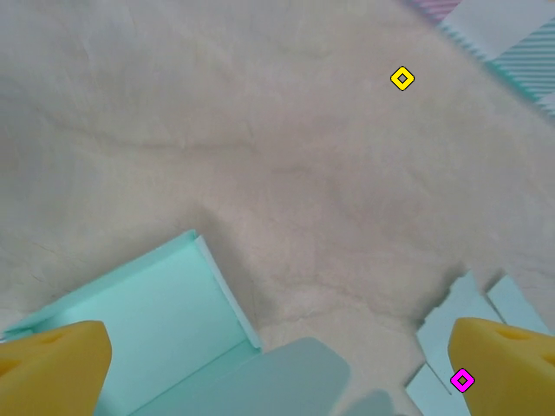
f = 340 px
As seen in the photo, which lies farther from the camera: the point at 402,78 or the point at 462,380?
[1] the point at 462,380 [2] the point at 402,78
2
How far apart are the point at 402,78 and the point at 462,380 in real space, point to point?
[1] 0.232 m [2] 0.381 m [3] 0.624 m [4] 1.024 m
2
